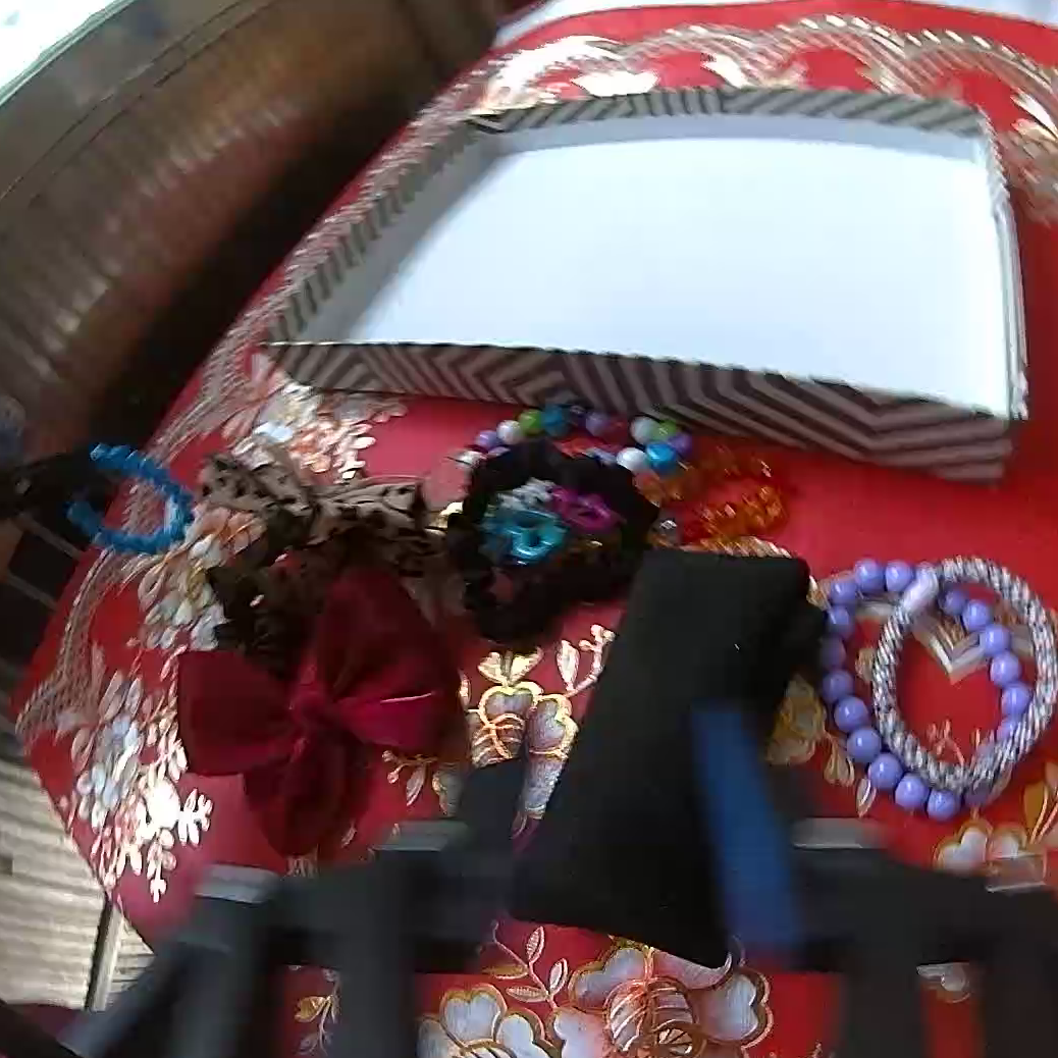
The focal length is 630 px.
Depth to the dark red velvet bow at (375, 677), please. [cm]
Approx. 18.9 cm
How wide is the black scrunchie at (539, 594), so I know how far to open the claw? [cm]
Approx. 6.1 cm
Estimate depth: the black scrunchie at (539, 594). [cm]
Approx. 19.3 cm
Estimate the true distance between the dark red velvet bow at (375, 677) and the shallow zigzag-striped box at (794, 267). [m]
Approx. 0.229 m
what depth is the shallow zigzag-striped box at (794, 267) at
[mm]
Approx. 241 mm
